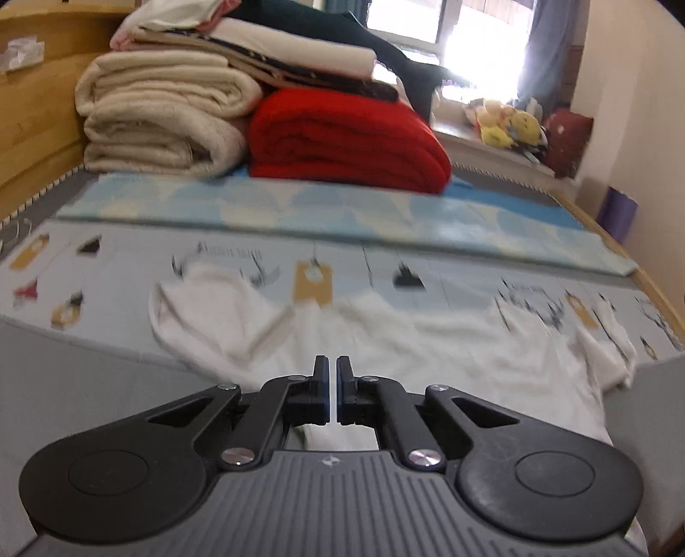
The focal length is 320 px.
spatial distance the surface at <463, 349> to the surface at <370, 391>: 389 mm.
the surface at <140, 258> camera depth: 499 mm.
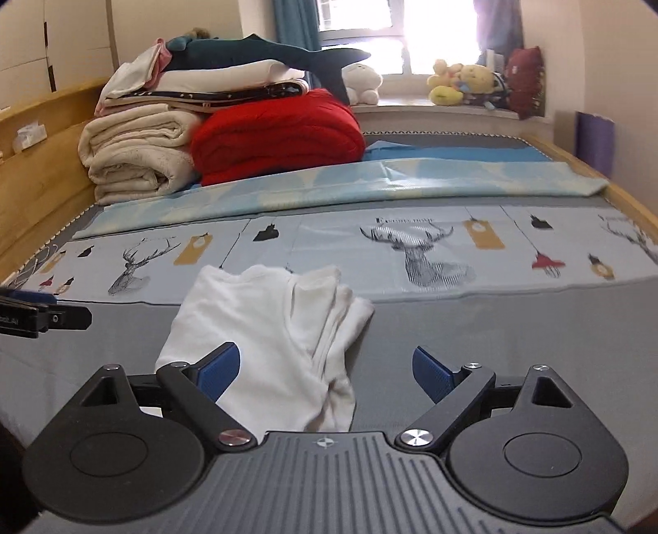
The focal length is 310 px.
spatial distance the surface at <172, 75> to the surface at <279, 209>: 783 mm.
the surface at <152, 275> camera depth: 584 mm.
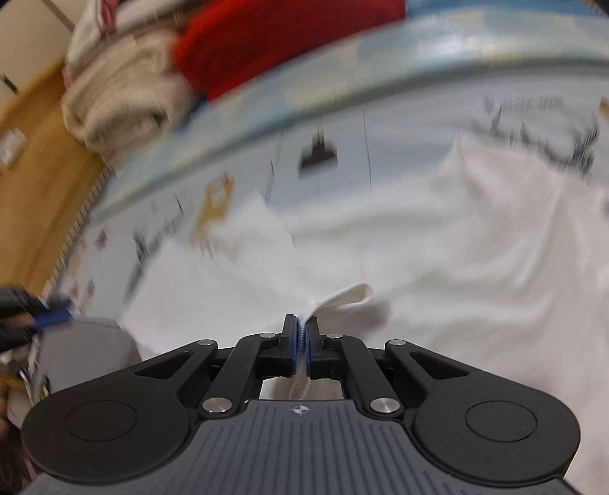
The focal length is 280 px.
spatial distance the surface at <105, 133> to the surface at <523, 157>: 1124 mm.
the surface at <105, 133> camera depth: 762 mm.
